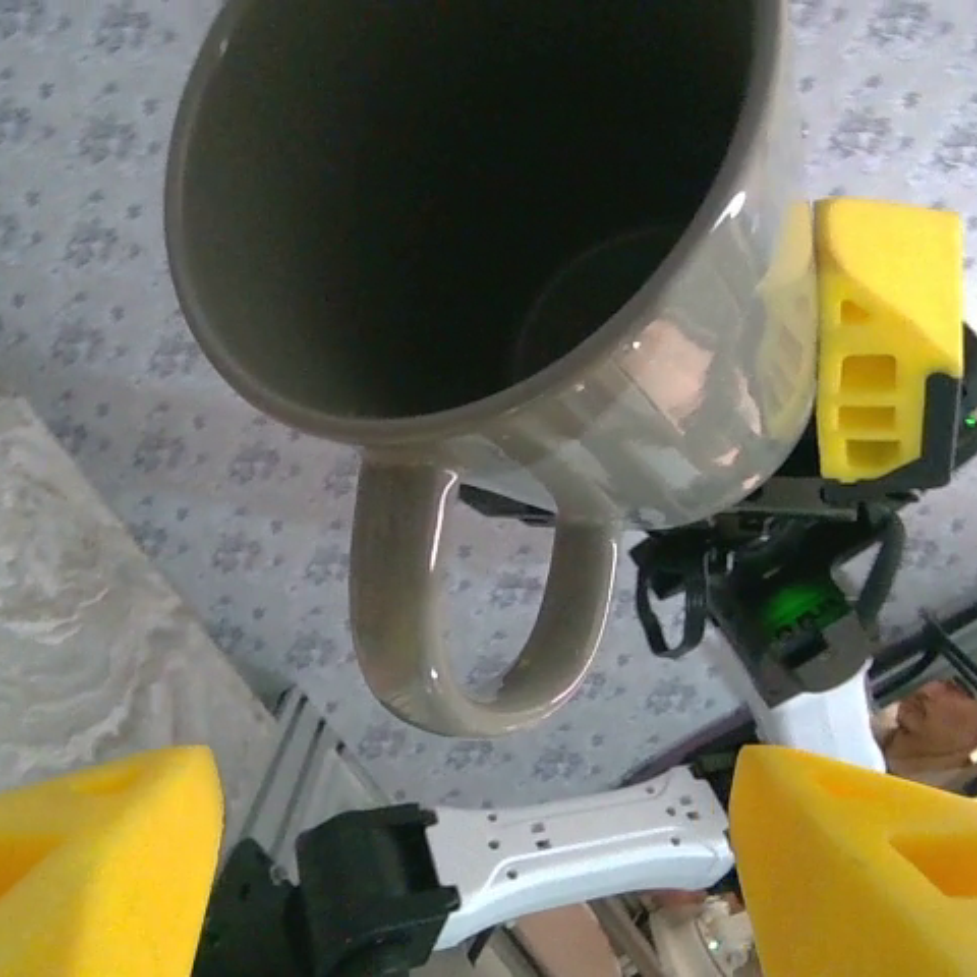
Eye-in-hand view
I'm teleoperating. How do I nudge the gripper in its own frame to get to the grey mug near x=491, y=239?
0.3 centimetres right, 4.6 centimetres up and 11.0 centimetres forward
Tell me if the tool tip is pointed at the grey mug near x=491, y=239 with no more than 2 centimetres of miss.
no
